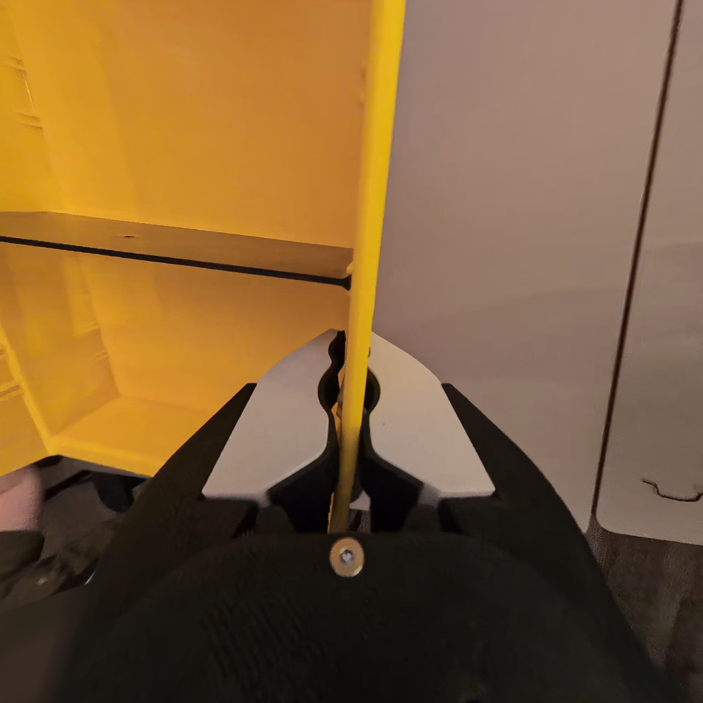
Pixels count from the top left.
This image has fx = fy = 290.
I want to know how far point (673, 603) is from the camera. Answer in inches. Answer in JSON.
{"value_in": 41.1}
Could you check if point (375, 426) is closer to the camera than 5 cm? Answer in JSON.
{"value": false}
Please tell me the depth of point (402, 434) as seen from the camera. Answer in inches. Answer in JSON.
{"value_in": 3.1}
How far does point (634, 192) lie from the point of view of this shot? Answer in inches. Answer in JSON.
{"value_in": 10.0}
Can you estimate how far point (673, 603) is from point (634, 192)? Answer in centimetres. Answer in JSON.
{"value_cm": 157.9}
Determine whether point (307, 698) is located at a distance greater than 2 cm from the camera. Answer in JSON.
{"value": true}
